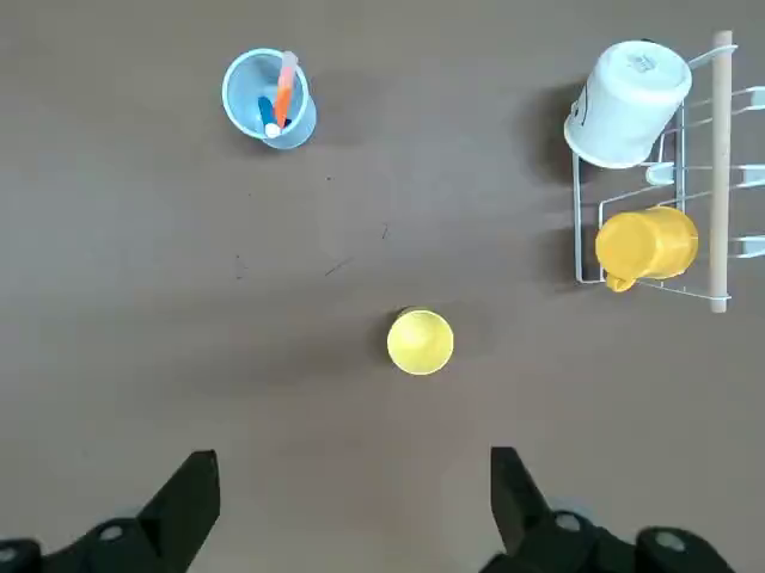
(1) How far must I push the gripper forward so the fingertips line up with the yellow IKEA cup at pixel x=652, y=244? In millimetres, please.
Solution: about 288 millimetres
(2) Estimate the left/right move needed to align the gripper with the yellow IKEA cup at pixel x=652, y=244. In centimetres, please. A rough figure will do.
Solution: 26 centimetres right
